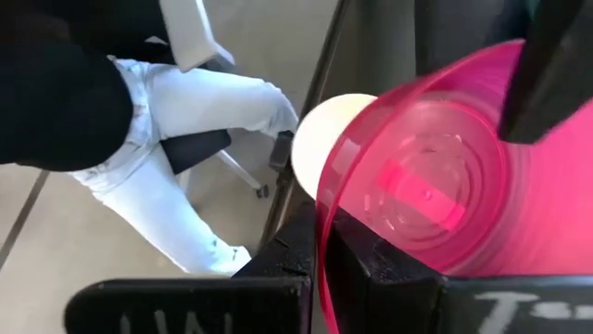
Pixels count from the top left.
How far away does the point at (x=313, y=24) sit from the point where this was shot?
1.42 meters
Is the distance from the camera to the point at (x=51, y=151) smaller than the distance from the camera to the point at (x=261, y=307)? Return a boolean.
false
Where along the depth axis is the point at (x=41, y=298), counting from the camera?
1.41 meters
Give me the depth of the point at (x=79, y=237).
1.46 meters
